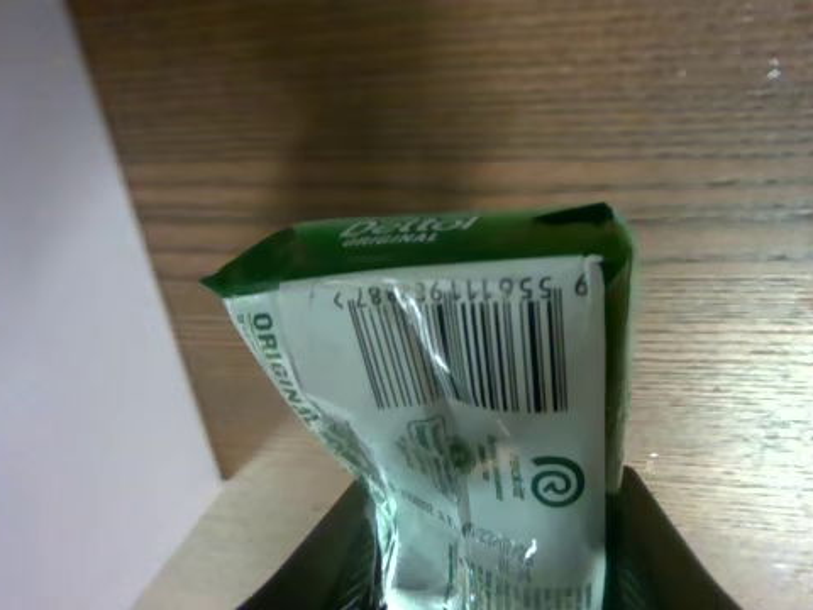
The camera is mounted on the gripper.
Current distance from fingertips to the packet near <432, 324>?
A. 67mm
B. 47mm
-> B
